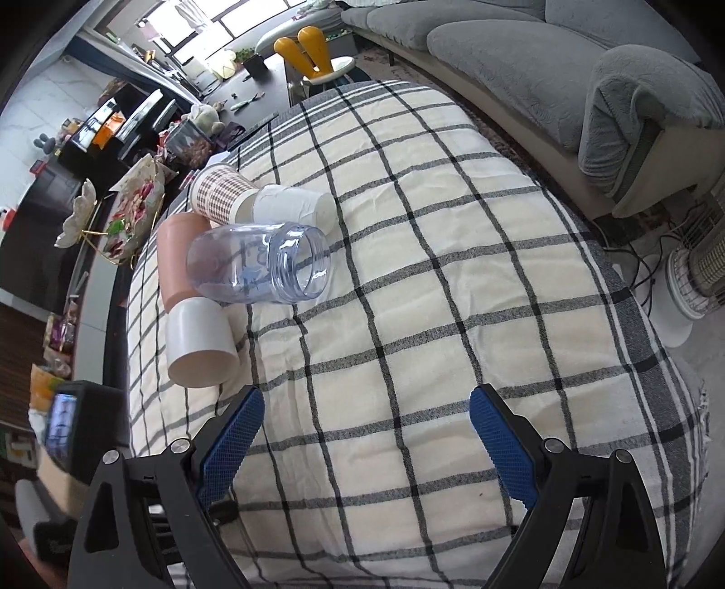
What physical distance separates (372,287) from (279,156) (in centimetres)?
24.4

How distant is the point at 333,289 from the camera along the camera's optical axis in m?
0.227

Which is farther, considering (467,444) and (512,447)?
(467,444)

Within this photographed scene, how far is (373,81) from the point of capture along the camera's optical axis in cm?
31.4

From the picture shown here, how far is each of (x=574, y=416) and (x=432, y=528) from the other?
4.76 inches

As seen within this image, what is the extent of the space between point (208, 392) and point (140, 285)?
0.295 meters

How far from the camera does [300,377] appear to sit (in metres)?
0.212

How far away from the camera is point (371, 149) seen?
0.263 m

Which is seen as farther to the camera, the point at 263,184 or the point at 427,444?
the point at 263,184

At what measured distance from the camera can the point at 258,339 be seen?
0.777ft

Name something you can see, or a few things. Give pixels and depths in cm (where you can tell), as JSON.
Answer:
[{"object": "transparent bluish plastic jar", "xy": [258, 265]}, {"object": "grey sofa", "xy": [543, 54]}, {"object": "salmon-pink cup", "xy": [175, 258], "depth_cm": 23.6}, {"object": "brown houndstooth paper cup", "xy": [219, 192], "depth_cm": 24.3}, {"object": "white ribbed cup", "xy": [295, 208], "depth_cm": 21.3}]

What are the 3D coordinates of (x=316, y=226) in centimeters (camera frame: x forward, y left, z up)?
(21.6, 4.0, 6.9)

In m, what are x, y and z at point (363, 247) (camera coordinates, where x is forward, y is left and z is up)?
(0.228, 0.003, 0.053)

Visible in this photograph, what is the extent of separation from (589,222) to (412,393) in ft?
2.453

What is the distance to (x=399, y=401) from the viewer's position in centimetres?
18.2

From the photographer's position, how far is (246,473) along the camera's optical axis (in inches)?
7.91

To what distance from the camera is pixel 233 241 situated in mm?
193

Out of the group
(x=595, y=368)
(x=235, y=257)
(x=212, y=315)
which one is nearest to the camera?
(x=595, y=368)
